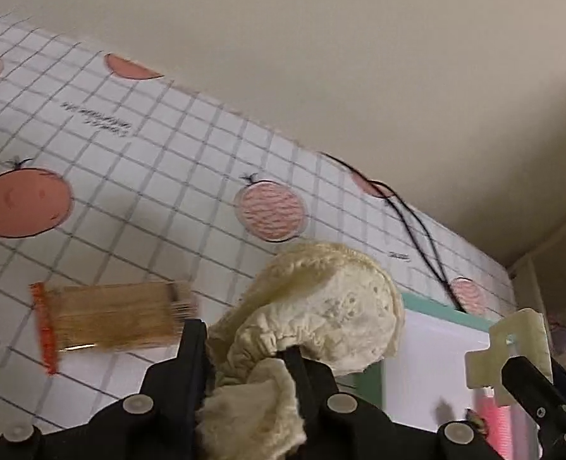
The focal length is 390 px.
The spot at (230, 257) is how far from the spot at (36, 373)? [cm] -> 15.8 cm
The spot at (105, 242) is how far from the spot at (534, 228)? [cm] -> 60.2 cm
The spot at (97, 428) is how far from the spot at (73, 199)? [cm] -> 22.0 cm
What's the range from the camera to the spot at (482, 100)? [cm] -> 41.2 cm
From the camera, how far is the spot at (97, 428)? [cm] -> 6.3 cm
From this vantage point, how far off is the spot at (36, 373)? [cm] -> 17.1 cm
